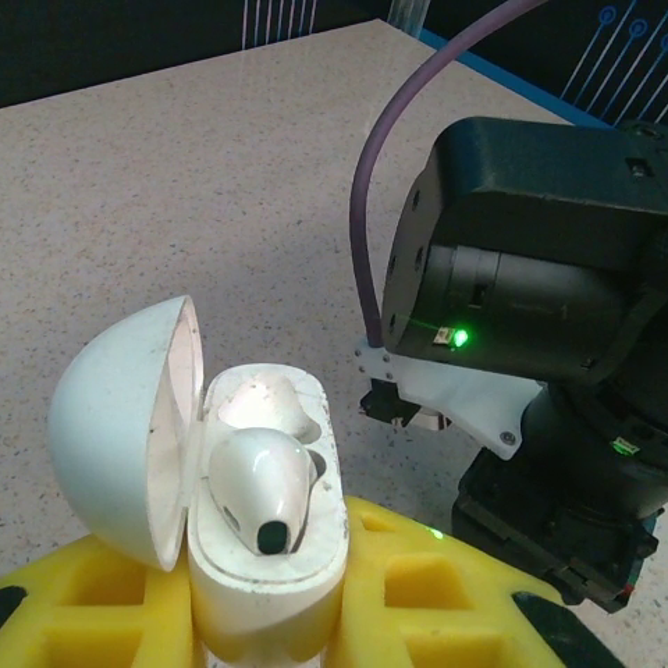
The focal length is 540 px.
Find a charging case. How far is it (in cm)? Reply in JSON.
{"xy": [137, 430], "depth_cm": 6.0}
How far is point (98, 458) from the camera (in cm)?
5.9
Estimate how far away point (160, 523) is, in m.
0.061
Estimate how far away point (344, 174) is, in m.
0.505
